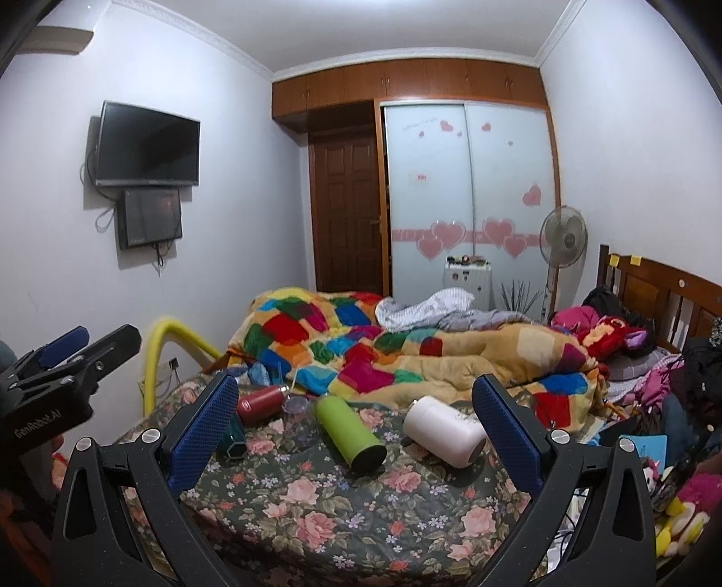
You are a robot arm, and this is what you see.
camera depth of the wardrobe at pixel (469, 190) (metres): 1.99
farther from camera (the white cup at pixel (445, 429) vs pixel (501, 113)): pixel (501, 113)
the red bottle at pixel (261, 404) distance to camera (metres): 0.52
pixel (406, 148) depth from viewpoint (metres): 2.03
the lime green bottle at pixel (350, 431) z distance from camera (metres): 0.42
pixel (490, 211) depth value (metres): 1.98
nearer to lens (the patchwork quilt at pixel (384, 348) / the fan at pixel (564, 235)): patchwork quilt
